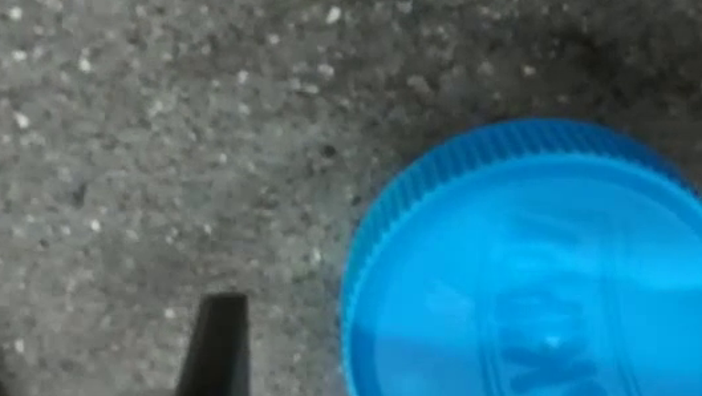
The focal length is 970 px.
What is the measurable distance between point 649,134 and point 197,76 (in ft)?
0.27

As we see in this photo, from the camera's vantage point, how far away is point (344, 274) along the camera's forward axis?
179 millimetres

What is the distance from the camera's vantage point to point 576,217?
0.16 m

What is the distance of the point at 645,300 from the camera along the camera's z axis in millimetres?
167

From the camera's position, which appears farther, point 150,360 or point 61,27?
point 150,360

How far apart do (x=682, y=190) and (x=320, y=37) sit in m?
0.07

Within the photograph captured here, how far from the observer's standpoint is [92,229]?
180 mm

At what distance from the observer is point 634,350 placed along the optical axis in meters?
0.17

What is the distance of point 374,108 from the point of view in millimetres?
173

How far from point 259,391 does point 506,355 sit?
51 mm

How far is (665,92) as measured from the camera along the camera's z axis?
17.3 cm

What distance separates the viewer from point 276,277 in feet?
0.60

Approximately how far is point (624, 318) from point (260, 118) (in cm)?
7.2

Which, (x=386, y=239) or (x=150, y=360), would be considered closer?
(x=386, y=239)

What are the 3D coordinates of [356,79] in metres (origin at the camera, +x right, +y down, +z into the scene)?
(0.001, -0.021, 0.171)

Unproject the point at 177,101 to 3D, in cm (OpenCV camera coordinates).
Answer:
(-3.1, -1.7, 17.2)

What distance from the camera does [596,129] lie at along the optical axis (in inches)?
6.74

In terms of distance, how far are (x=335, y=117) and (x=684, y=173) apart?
6.4 cm

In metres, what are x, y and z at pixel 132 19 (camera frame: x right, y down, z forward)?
(-0.038, -0.031, 0.167)

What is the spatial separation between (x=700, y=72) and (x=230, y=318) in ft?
0.30
